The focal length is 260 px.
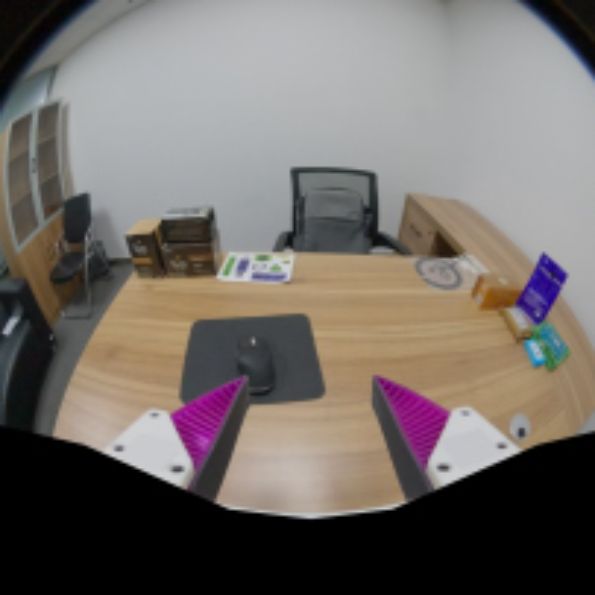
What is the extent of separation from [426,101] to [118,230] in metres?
2.765

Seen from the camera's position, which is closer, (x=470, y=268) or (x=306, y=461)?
(x=306, y=461)

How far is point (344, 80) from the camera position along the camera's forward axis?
1204 mm

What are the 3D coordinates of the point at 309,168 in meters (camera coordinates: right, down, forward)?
(0.050, -0.613, 1.114)

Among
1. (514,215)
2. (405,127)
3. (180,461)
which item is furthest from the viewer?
(405,127)

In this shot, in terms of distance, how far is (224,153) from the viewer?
155.3 centimetres

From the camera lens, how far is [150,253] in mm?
599

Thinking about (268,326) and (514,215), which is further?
(514,215)

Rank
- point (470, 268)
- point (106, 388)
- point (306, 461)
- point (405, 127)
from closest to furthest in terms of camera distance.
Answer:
point (306, 461) → point (106, 388) → point (470, 268) → point (405, 127)

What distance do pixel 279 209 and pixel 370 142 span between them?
2.733ft

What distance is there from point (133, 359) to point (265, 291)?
354 mm

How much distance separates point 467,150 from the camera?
4.020ft

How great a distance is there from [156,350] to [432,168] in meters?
2.009

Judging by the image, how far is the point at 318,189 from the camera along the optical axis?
1037 mm

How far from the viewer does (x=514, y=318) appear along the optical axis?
500mm

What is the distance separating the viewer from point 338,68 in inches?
45.20

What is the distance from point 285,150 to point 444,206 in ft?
3.590

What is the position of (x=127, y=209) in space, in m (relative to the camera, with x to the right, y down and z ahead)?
(-1.496, -0.739, 1.767)

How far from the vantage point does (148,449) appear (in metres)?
0.071

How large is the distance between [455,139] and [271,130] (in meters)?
1.337

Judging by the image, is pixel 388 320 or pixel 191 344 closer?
pixel 191 344

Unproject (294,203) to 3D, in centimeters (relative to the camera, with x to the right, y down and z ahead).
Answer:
(-1.6, -42.4, 111.0)

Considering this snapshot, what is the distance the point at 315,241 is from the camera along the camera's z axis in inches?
41.96
